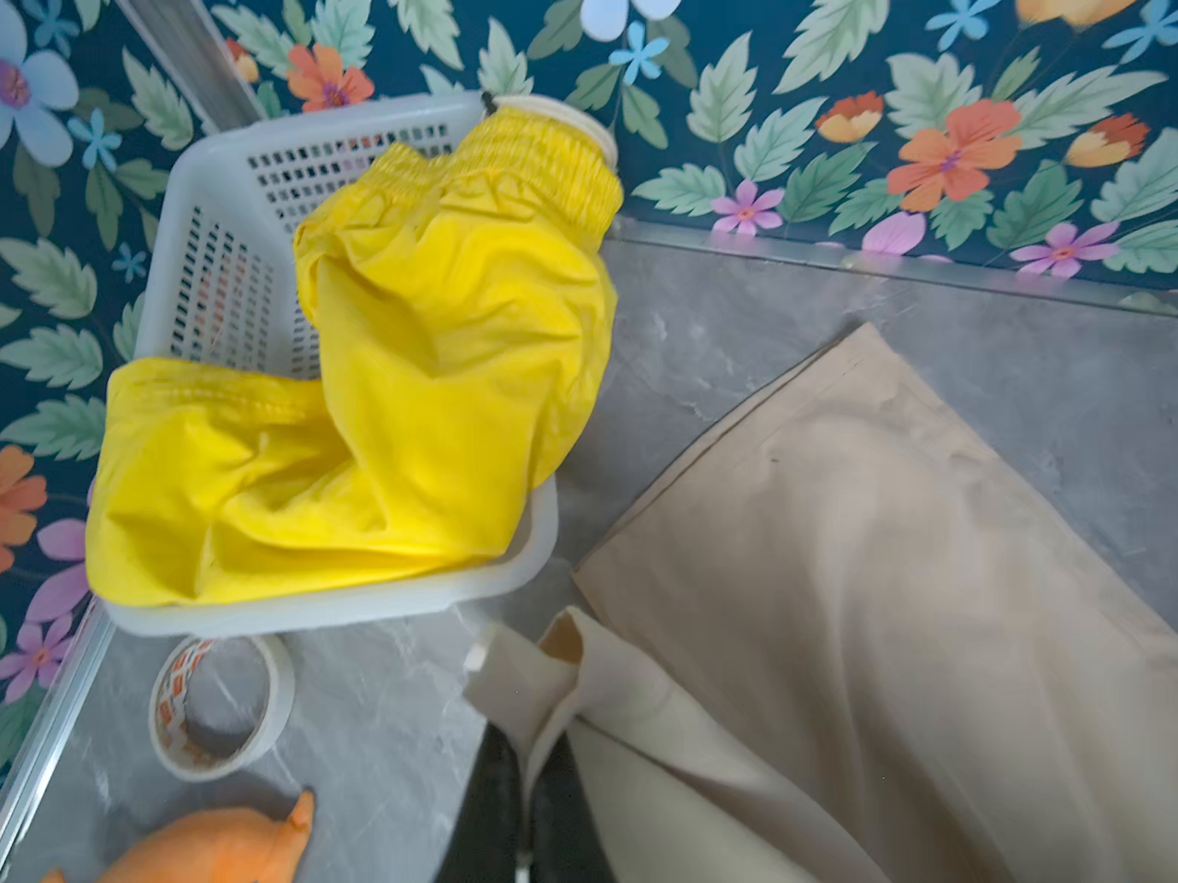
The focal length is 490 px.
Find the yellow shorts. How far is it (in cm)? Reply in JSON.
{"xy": [432, 383], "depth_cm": 24.9}
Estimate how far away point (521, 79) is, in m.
0.39
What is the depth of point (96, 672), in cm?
37.2
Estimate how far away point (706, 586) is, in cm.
35.0
